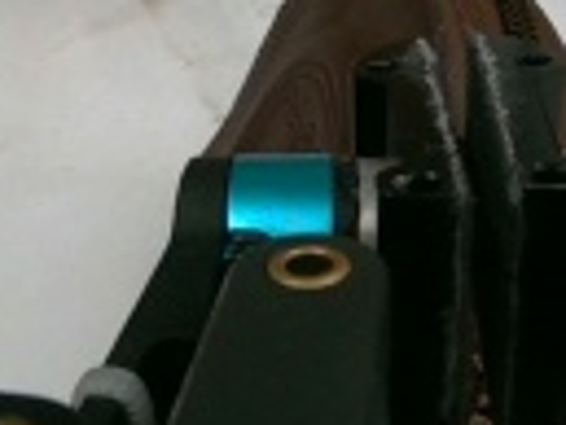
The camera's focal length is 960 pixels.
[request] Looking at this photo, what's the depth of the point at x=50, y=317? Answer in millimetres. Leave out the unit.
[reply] 209
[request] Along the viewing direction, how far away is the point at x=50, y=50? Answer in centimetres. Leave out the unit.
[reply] 27.3
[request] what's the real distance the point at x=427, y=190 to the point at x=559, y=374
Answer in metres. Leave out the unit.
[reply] 0.024
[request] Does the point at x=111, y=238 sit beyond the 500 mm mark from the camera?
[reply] Nope
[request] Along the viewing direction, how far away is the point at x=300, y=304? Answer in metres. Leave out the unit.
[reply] 0.072
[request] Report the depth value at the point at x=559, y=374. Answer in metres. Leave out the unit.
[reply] 0.095
